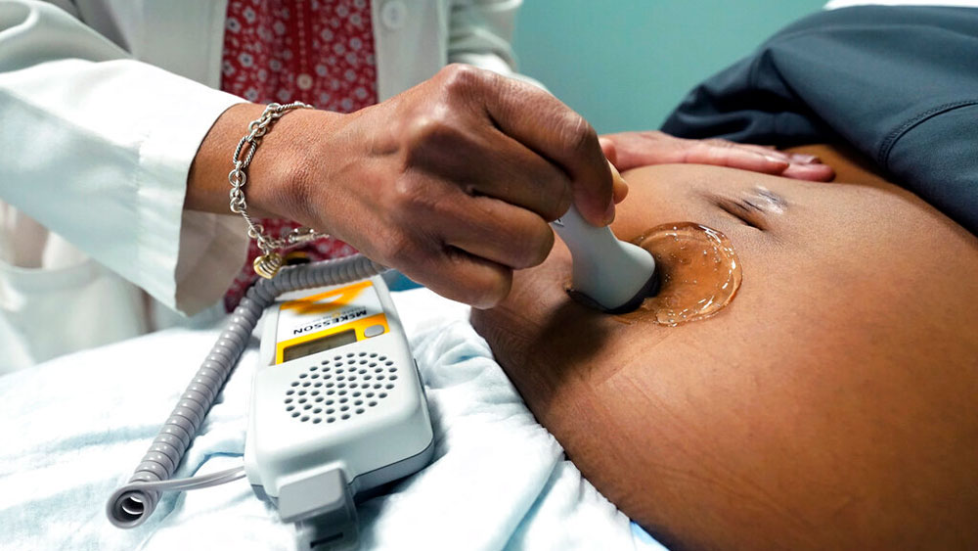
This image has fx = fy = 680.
- How broad is the handheld doppler probe? I need it in inches. Leave out the unit.
= 1.3
- How wide should I open the fingers to get around the white plastic casing located at (348,427)? I need it in inches. Leave out the unit.
= 3.1
- In the real world, how wide is the coiled gray cord? I need it in inches. Leave out the unit.
= 0.6
- Compute the depth of the white plastic casing located at (348,427) in camera coordinates. I need it in inches. Leave out the unit.
= 10.0
